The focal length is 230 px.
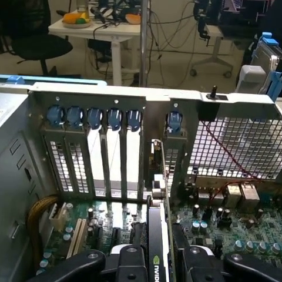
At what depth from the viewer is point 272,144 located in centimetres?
25.4

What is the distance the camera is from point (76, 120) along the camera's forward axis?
23.1cm

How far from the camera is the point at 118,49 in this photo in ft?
5.037

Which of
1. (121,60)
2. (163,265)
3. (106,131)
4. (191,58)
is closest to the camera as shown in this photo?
(163,265)

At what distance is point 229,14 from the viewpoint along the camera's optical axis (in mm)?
1532

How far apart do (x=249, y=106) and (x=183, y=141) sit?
0.226ft

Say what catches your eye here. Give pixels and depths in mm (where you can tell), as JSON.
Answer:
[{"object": "slotted expansion covers", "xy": [77, 166], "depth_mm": 264}, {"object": "gpu", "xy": [158, 236]}]

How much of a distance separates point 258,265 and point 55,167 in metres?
0.226

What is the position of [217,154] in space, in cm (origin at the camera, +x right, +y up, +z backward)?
(8.8, -1.5, -26.7)

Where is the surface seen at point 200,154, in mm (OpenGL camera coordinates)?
(69, -16, -269)

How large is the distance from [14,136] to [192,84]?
2.555m

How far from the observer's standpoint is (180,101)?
0.223m

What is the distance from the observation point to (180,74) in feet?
9.086

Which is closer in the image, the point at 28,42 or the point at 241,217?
the point at 241,217

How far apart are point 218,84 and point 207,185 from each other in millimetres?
2544

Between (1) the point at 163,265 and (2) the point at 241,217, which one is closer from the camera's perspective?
(1) the point at 163,265

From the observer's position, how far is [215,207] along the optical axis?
11.73 inches

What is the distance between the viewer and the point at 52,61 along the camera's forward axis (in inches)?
116.95
